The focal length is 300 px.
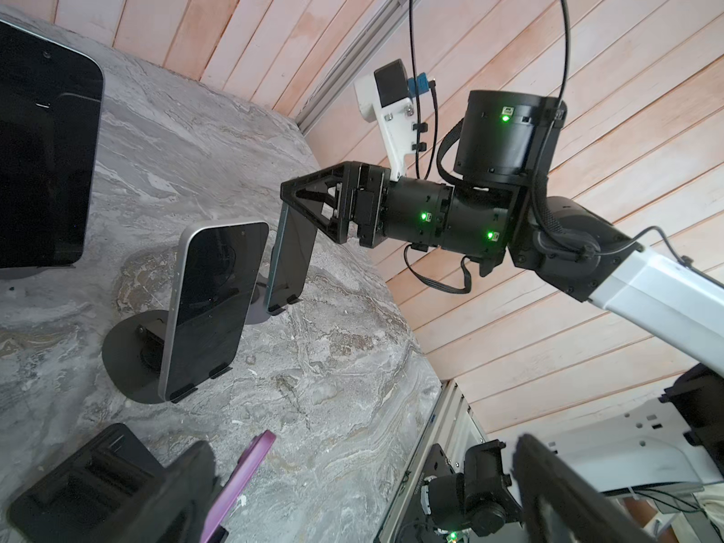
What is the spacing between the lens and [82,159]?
8.11 inches

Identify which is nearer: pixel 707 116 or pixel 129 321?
pixel 129 321

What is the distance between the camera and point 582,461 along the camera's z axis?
34.6cm

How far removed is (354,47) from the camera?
0.67 metres

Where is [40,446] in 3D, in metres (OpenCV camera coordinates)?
(-0.217, 0.111, 0.204)

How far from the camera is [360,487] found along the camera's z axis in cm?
38.2

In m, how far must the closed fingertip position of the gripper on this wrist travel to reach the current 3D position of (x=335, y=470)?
0.33

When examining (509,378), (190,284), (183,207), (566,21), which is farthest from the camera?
(509,378)

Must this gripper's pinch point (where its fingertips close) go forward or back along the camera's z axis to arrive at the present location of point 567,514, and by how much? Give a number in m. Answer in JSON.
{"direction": "back", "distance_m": 0.025}

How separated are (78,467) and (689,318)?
18.07 inches

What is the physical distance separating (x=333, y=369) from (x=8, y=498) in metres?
0.31

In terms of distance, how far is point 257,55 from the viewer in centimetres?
56.5

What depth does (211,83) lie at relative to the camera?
557mm

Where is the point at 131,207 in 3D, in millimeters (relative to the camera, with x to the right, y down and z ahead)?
(-249, -65, 333)

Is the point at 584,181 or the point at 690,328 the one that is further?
the point at 584,181

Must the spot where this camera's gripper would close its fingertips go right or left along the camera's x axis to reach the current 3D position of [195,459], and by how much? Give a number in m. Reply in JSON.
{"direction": "left", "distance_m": 0.047}

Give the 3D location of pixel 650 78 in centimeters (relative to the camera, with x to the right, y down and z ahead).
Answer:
(47.3, -29.6, 50.1)

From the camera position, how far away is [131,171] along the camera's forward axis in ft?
1.16

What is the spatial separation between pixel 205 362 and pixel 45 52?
0.674 ft

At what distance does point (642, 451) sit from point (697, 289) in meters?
0.19

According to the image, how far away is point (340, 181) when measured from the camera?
0.845 feet

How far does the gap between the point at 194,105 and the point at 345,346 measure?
1.424 ft

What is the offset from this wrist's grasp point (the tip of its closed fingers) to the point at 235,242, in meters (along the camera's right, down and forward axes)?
(-0.089, -0.071, 0.120)

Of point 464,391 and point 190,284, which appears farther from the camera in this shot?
point 464,391

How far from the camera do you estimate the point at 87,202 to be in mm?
222

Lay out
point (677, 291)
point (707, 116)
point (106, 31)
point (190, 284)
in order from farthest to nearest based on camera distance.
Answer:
point (707, 116) > point (106, 31) > point (677, 291) > point (190, 284)

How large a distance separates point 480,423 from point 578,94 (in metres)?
0.68
